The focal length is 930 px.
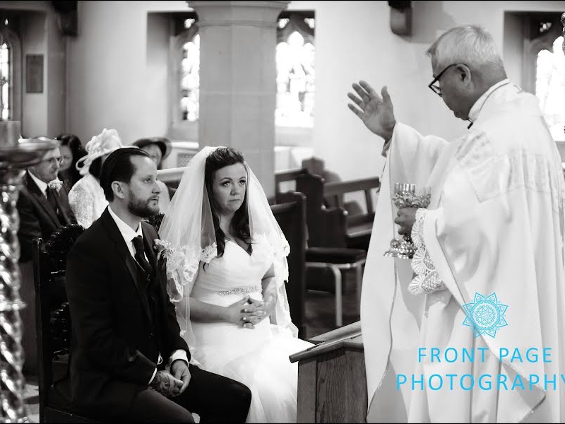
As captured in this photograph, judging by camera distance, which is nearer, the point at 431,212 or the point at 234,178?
the point at 431,212

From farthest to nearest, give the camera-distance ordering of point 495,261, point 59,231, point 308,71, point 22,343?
point 308,71, point 22,343, point 59,231, point 495,261

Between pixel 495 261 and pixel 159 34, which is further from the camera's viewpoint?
pixel 159 34

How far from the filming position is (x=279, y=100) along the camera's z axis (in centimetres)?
1227

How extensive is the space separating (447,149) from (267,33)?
561cm

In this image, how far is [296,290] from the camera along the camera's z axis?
621 cm

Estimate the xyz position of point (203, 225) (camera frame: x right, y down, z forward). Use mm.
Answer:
(-341, 59, 3979)

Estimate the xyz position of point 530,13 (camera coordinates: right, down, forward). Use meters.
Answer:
(2.67, -2.14, 9.98)

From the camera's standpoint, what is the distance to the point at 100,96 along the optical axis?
1303 cm

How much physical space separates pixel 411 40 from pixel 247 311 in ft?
23.0

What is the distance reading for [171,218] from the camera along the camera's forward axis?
12.9ft

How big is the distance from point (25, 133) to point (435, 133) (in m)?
5.78

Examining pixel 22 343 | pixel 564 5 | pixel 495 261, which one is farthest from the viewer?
pixel 564 5

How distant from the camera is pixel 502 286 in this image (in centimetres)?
291

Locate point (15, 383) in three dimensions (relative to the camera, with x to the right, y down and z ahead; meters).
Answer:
(-0.60, 0.38, 2.06)

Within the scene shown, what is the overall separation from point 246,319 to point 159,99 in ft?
30.5

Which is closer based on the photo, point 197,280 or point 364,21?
point 197,280

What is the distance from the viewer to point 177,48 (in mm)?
12844

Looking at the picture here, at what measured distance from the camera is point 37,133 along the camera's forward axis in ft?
42.0

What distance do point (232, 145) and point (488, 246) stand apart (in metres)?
5.75

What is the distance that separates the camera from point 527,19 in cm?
1010

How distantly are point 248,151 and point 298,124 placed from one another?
3.72 m

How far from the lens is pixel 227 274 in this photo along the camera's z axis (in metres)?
3.96
